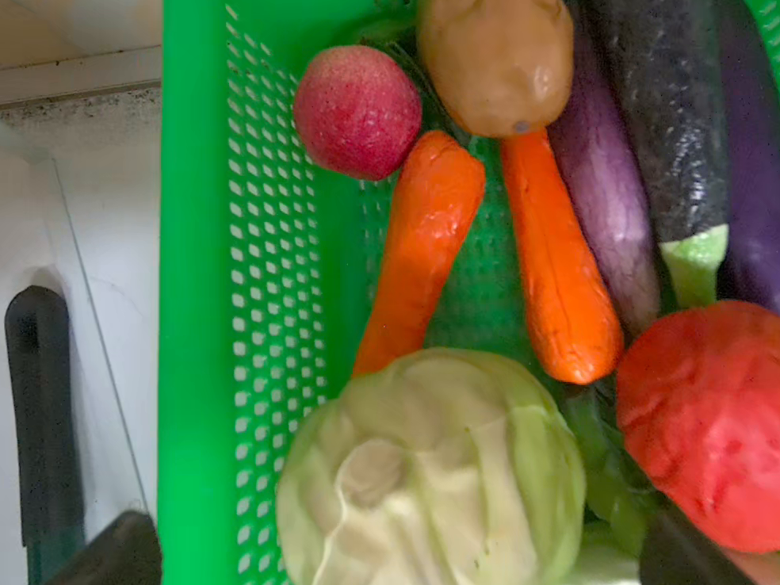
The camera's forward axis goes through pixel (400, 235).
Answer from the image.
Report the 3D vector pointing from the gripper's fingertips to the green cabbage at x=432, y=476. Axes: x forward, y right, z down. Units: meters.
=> (0.043, 0.009, 0.006)
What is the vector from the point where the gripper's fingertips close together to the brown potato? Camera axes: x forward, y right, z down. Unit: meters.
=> (0.100, 0.035, -0.125)
